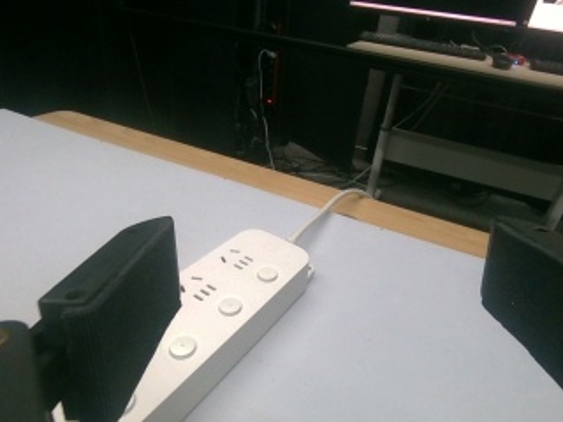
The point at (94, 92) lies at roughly one hundred thirty-three centimetres from the camera.
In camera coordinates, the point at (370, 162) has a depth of two hundred eleven centimetres.
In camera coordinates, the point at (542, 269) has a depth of eight centimetres.
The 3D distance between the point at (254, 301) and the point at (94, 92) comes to one hundred thirty-three centimetres.
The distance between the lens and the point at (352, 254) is thirty-seven centimetres.
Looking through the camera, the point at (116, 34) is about one hundred thirty-five centimetres away.
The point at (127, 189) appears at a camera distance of forty-three centimetres.
